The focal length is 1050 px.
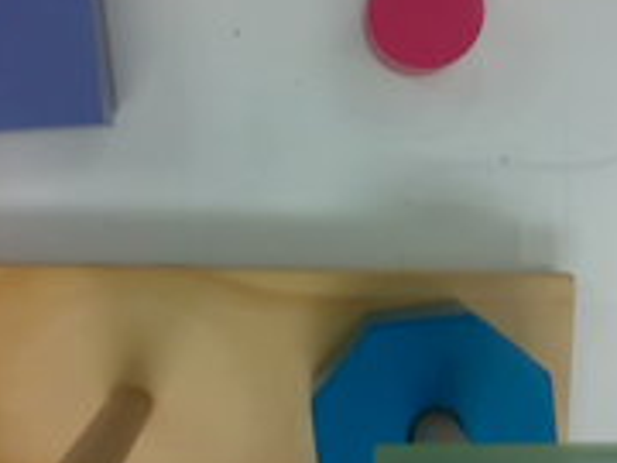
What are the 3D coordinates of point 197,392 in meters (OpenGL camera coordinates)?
(-0.035, -0.050, -0.329)

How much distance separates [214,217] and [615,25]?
14.3 cm

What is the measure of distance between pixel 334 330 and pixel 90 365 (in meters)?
0.076

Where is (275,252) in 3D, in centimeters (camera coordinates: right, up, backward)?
(-1.1, -0.7, -34.3)

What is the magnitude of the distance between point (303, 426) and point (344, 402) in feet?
0.113

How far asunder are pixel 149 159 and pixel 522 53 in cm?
12.5

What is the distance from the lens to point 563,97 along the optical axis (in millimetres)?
339

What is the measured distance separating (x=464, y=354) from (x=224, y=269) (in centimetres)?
8.0

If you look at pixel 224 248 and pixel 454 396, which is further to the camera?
pixel 224 248

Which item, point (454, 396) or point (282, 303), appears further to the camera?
point (282, 303)

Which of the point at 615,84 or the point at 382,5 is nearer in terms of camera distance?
the point at 382,5

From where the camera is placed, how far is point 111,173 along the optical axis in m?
0.342

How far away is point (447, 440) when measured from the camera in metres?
0.283

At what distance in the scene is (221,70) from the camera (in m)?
0.340

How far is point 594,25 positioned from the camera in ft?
1.108

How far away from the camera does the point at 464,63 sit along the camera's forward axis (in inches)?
13.35

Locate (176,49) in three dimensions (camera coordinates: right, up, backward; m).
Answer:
(-0.042, 0.058, -0.339)

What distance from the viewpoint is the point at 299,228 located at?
0.343 metres

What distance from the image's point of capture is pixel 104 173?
0.342 meters

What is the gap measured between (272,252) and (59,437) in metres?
0.088

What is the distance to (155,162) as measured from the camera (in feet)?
1.122
